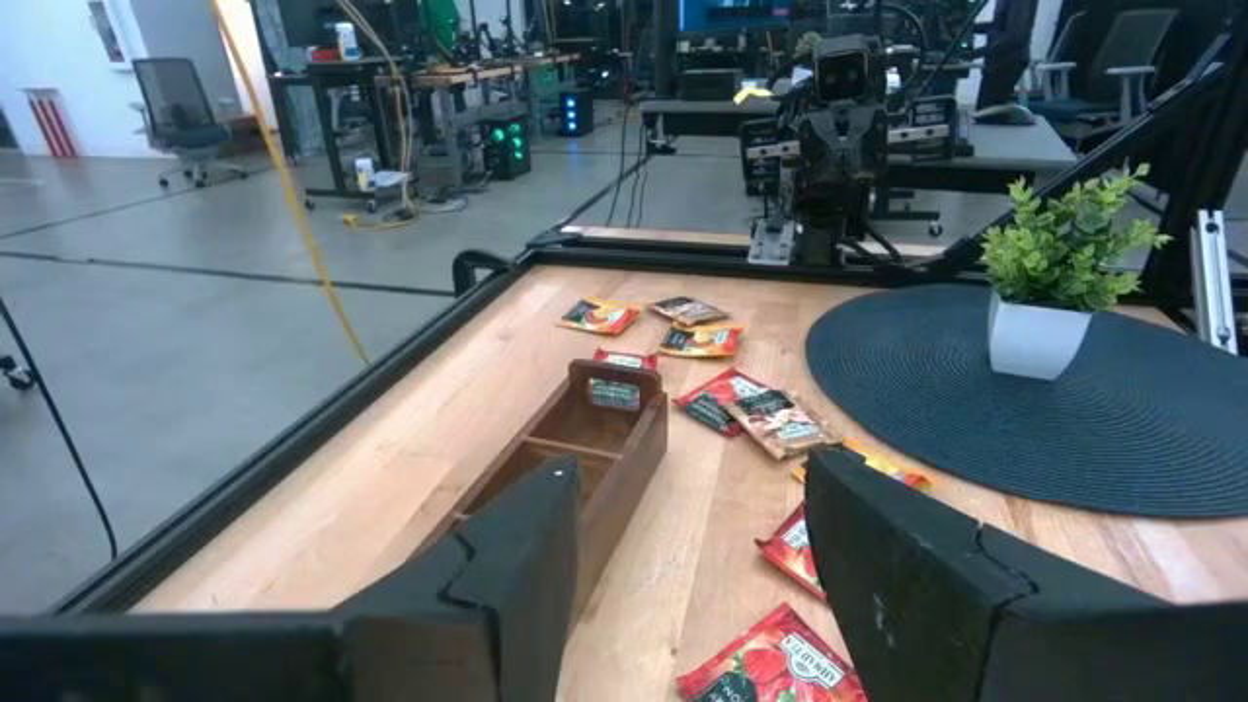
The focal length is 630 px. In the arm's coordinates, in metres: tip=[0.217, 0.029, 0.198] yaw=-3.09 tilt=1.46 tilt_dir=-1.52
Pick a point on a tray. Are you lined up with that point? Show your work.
Tray: pixel (621, 488)
Going straight down, the gripper lands: below the image
Gap right in the image ≈ -0.017 m
Gap up in the image ≈ 0.216 m
Image right, in the arm's axes = (cos(yaw), sin(yaw)) = (cos(-3.09), sin(-3.09)) = (-0.999, -0.052)
Image up, in the arm's axes = (-sin(yaw), cos(yaw)) = (0.052, -0.999)
Move = gap right × image right + gap up × image up = -0.017 × (-0.999, -0.052) + 0.216 × (0.052, -0.999) = (0.028, -0.215) m
Target = tip + move = (0.217, 0.029) + (0.028, -0.215) = (0.245, -0.186) m
Distance to move = √(0.028² + (-0.215)²) = 0.217 m
Lined up (within 0.02 m)? 0.217 ≥ 0.02, so no
